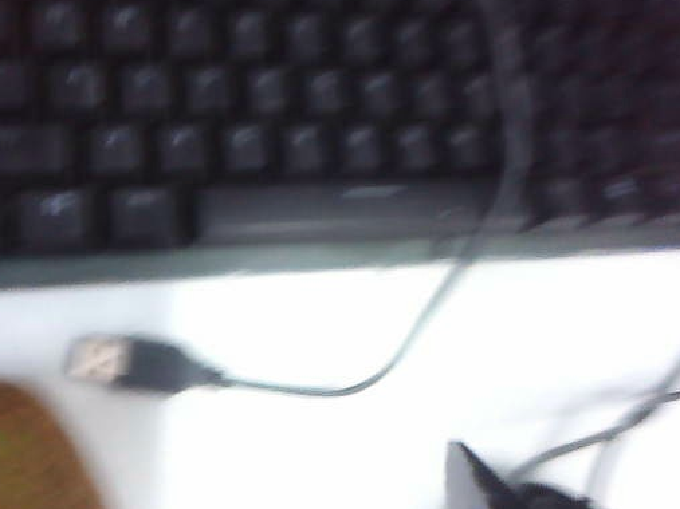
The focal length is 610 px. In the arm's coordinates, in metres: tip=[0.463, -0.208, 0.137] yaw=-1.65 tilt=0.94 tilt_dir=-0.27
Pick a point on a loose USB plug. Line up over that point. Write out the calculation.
Loose USB plug: pixel (126, 363)
Spot straight below the gripper: (147, 458)
Offset right in the picture: about -0.010 m
Offset up in the picture: about 0.026 m
Picture right, in the arm's axes = (cos(yaw), sin(yaw)) = (cos(-1.65), sin(-1.65)) = (-0.079, -0.997)
Picture up, in the arm's axes = (-sin(yaw), cos(yaw)) = (0.997, -0.079)
Move = offset right * picture right + offset up * picture up = -0.010 * (-0.079, -0.997) + 0.026 * (0.997, -0.079) = (0.027, 0.008) m
Goal = tip + move = (0.463, -0.208) + (0.027, 0.008) = (0.490, -0.200) m
Length of the move = sqrt(0.027^2 + 0.008^2) = 0.028 m
Lined up before the move (within 0.02 m)? 0.028 >= 0.02, so no
